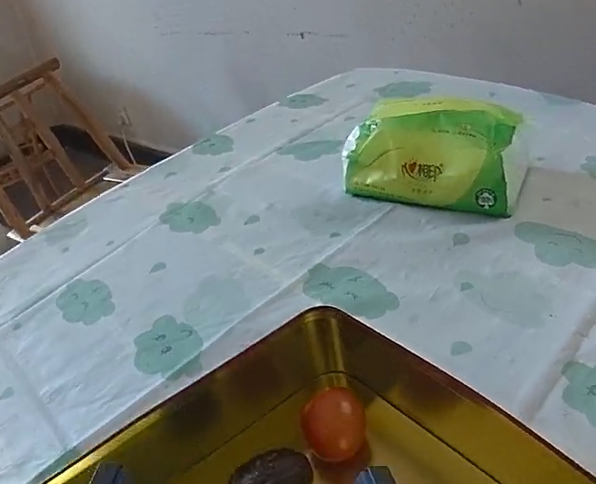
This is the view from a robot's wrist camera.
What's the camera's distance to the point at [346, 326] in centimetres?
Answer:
26.8
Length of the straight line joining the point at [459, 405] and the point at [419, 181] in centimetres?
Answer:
22.4
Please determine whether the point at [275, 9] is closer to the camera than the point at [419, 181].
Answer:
No
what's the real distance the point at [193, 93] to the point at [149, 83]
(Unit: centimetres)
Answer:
27.0
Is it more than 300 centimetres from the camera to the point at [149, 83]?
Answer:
No
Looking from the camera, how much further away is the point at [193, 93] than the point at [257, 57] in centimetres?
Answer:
30.5
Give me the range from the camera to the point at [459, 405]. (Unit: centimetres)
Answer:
22.1
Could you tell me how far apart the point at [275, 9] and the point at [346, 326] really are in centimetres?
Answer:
107.5
